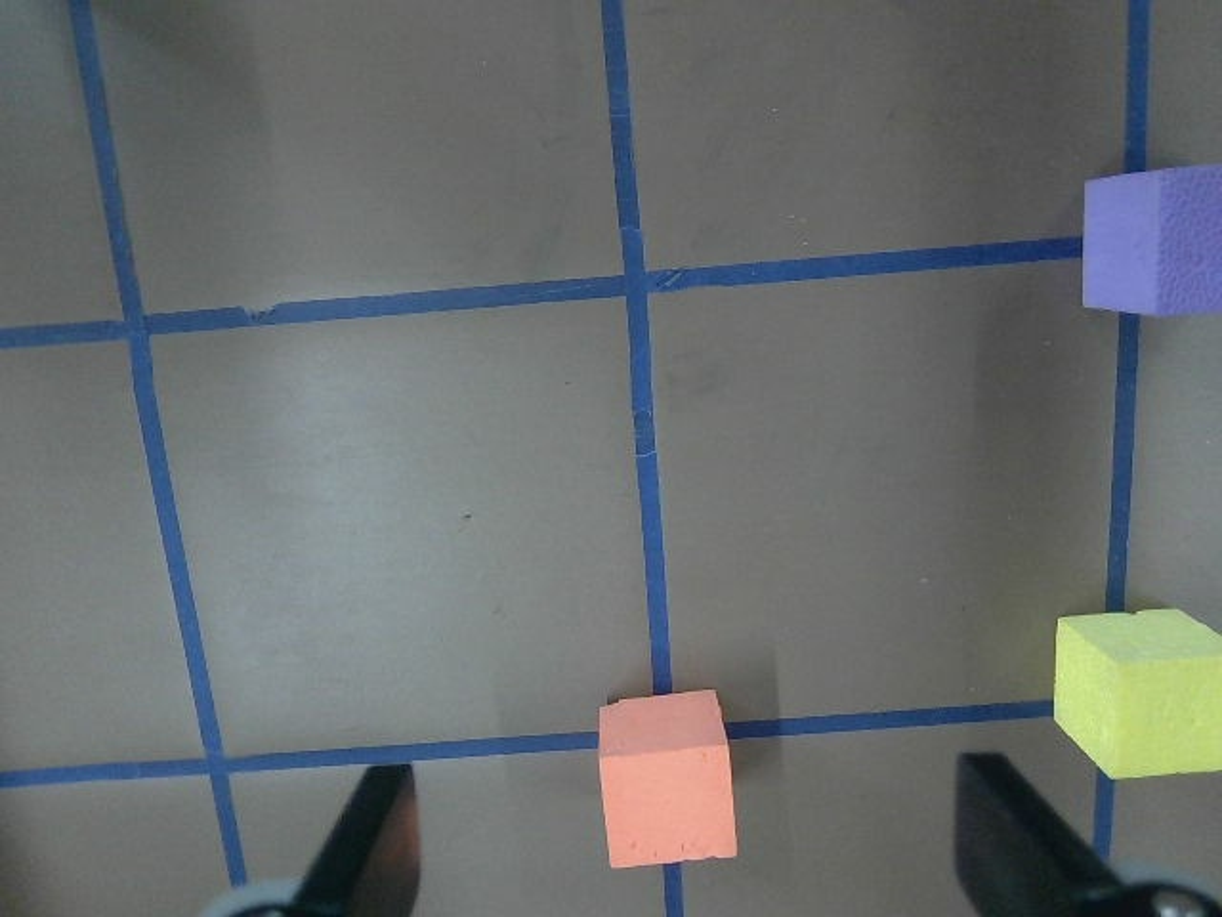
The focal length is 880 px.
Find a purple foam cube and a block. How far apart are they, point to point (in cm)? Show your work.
Purple foam cube: pixel (1152, 247), depth ≈ 36.7 cm
Block: pixel (663, 749), depth ≈ 41.4 cm
Offset across the image ≈ 30.2 cm
Depth offset = 41.4 - 36.7 = 4.7 cm
Total distance = √(offset across the image² + depth offset²) = √(30.2² + 4.7²) = 30.6 cm
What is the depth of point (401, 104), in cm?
40.8
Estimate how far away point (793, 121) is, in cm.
41.0
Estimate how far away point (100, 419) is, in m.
0.440
